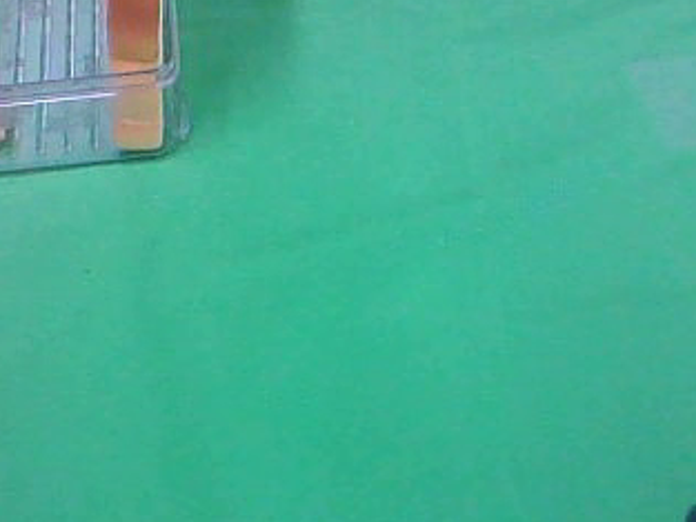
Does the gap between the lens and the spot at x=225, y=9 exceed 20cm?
yes
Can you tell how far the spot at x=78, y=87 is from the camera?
approximately 39.2cm
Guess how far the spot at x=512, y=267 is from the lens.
approximately 39.7cm
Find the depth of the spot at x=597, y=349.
approximately 37.7cm
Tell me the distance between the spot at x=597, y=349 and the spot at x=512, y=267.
approximately 4.2cm
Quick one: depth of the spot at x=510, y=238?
approximately 40.5cm
